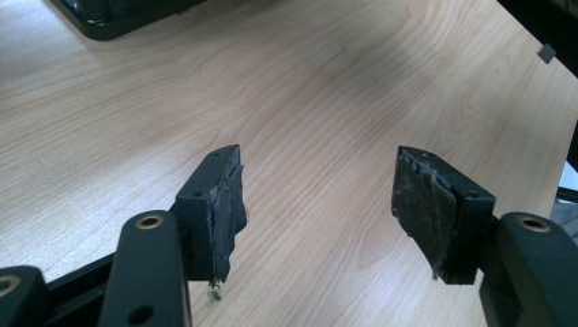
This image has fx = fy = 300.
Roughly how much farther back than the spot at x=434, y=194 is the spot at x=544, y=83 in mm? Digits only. 315
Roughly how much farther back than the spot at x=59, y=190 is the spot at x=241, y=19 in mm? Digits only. 93
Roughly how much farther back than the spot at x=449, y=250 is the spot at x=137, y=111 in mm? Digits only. 110
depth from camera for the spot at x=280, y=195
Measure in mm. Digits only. 197
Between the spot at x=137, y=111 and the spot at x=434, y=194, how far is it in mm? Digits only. 176
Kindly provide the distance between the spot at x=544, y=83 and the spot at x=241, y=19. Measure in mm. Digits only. 413
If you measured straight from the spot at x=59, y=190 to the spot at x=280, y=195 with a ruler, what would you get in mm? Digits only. 123
